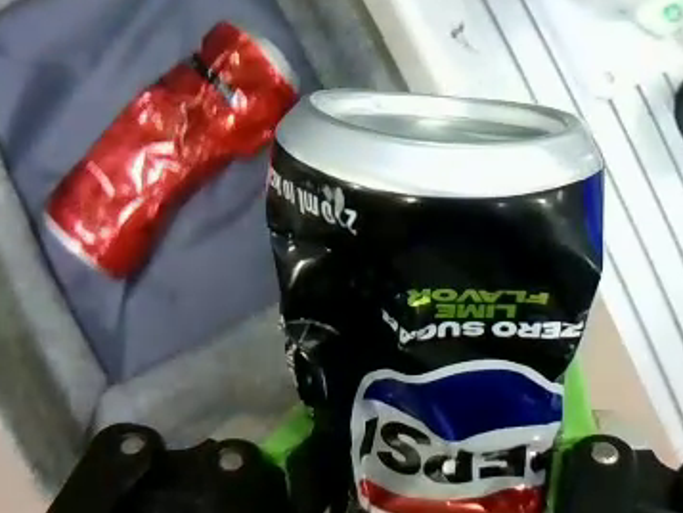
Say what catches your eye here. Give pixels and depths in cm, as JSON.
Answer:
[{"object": "red can", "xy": [169, 144], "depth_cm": 29.5}]

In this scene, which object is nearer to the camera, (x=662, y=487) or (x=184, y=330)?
(x=662, y=487)

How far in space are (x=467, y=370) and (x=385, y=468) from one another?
25mm

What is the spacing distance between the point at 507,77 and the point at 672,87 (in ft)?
0.488

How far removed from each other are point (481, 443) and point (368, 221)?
0.043 m

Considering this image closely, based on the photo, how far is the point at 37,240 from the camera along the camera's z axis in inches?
12.95

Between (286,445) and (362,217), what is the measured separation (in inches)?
1.81

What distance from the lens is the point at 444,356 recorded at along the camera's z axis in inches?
4.09

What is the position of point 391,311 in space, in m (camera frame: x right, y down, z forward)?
(0.007, 0.008, 0.103)

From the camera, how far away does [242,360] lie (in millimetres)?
327

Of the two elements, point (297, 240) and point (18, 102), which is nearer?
point (297, 240)

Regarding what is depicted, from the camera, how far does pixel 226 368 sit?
326 millimetres

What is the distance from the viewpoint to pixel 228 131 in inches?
12.02

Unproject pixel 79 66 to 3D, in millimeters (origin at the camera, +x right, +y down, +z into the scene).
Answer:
(-138, -96, 336)

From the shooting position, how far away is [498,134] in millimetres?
103

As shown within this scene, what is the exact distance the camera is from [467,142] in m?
0.099

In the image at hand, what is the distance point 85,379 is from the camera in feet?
1.058

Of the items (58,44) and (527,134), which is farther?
(58,44)
